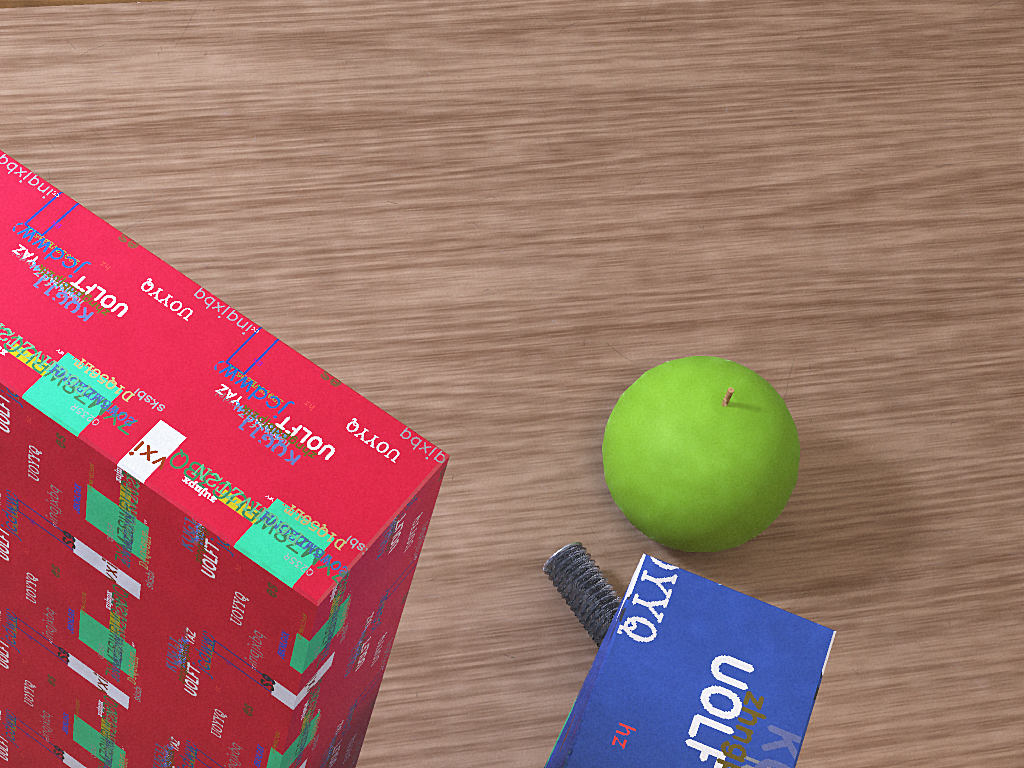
Give me the range from the camera to the surface at <455, 474>. I need it in cm. No need to be exact. Return JSON.
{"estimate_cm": 95}

The surface at <706, 587> is less than 100 cm from camera, true? Return JSON.
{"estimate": true}

Report the depth value at the surface at <778, 297>. I need it in cm. No need to be exact. Return JSON.
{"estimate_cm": 104}

